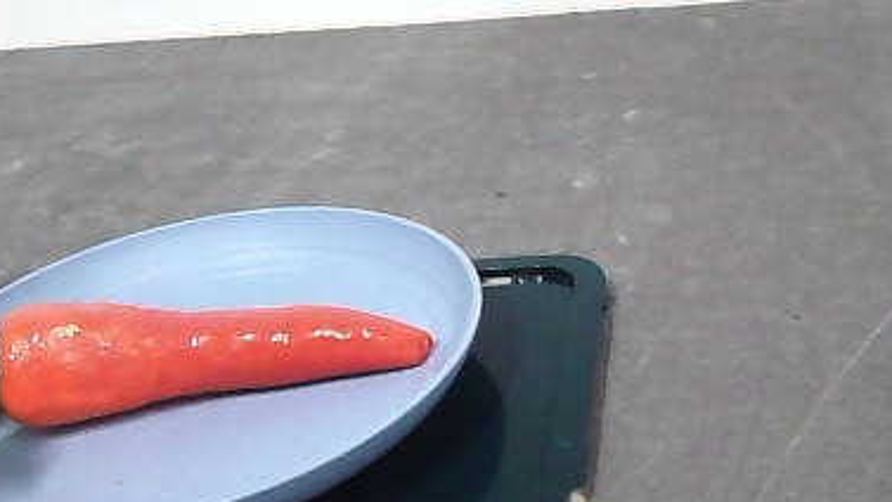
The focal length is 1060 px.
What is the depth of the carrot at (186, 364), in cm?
32.8
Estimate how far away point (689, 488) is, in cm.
31.4
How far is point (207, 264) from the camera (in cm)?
42.2
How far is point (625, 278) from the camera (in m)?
0.42
